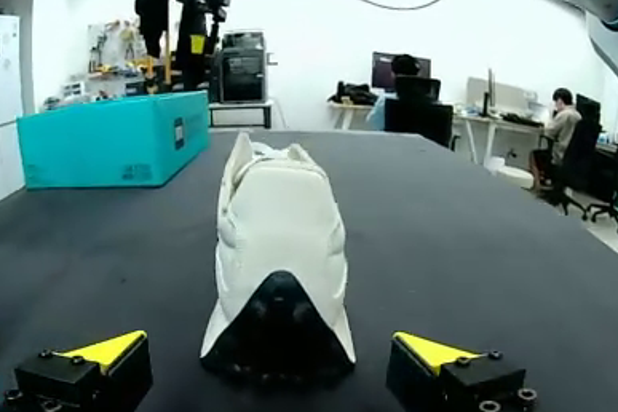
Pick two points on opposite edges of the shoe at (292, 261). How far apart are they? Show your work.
Real size ≈ 6.3 cm
Opposite edges: (215, 253), (345, 268)
Size in the image = √((345 − 215)² + (268 − 253)²) = 131 px
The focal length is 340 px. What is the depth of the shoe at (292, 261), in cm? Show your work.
Distance = focal length × real size ÷ size in the image = 340 × 6.3 ÷ 131 = 16.4 cm
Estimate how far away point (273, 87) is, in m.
3.06
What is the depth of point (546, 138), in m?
2.38
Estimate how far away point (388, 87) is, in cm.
290.0
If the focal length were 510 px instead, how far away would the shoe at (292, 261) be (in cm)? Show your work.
Distance = focal length × real size ÷ size in the image = 510 × 6.3 ÷ 131 = 24.5 cm
